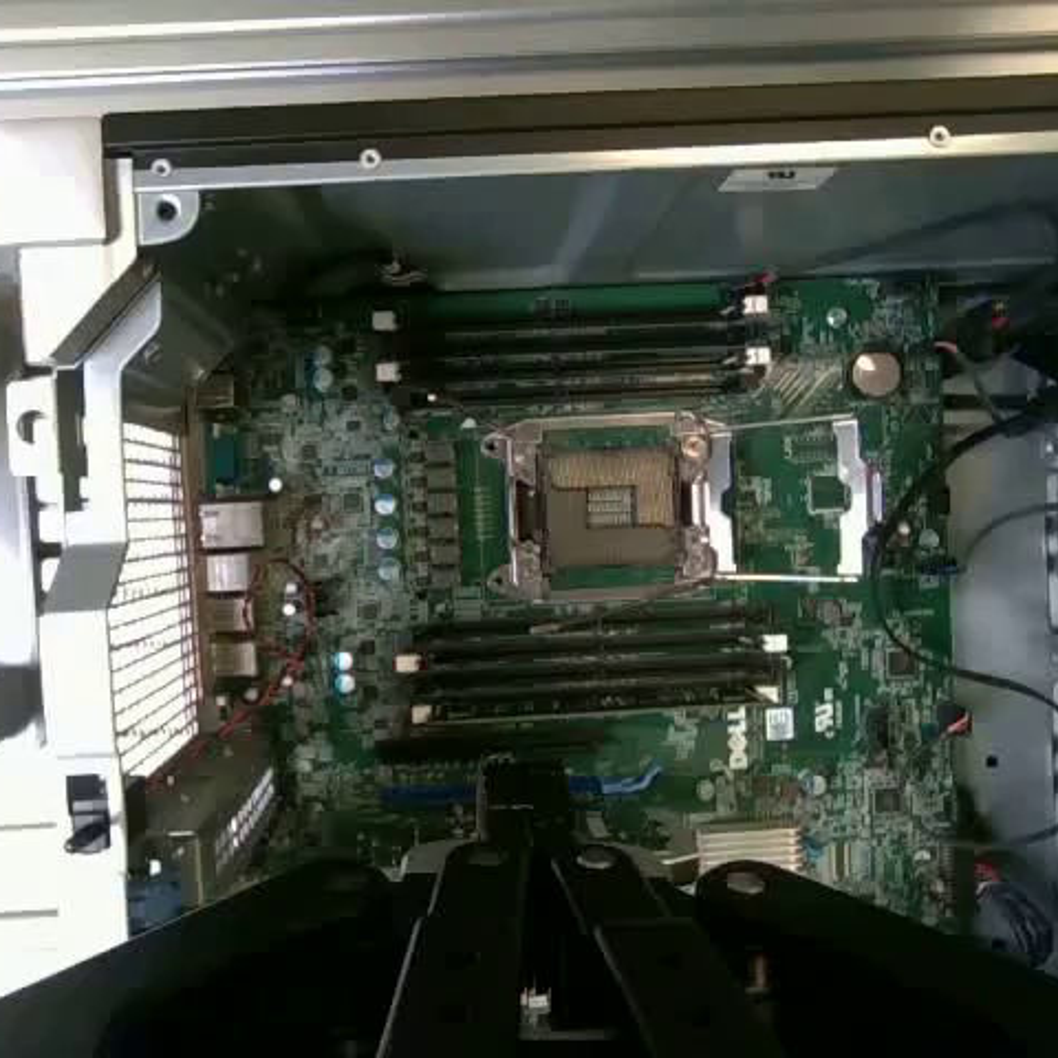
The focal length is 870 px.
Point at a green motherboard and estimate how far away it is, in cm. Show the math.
Location: (730, 706)
Endpoints: (251, 618), (868, 601)
Size in pixels = √((868 − 251)² + (618 − 601)²) = 617 px
Physical size ≈ 25.8 cm
Depth = focal length × physical size ÷ size in pixels = 870 × 25.8 ÷ 617 = 36.4 cm
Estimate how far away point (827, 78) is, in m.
0.380
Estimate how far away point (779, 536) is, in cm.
36.3
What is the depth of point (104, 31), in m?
0.372
